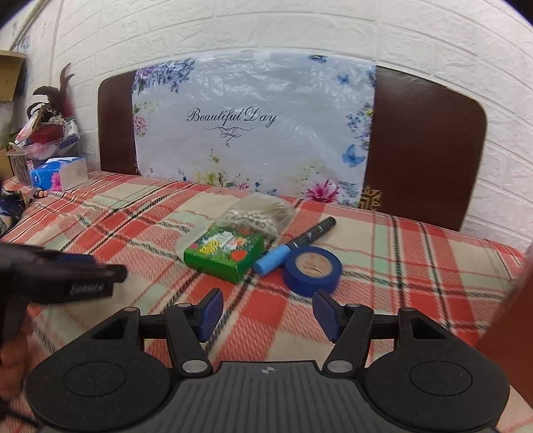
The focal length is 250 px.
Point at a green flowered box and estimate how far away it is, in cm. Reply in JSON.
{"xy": [225, 253], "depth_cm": 22.4}
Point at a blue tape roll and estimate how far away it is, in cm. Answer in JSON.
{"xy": [311, 268], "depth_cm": 22.4}
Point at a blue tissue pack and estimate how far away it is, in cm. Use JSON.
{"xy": [65, 173], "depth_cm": 37.2}
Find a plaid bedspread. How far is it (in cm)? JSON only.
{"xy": [134, 221], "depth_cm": 29.7}
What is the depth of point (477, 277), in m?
0.23
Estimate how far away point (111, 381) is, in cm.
4.4
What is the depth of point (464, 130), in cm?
26.2
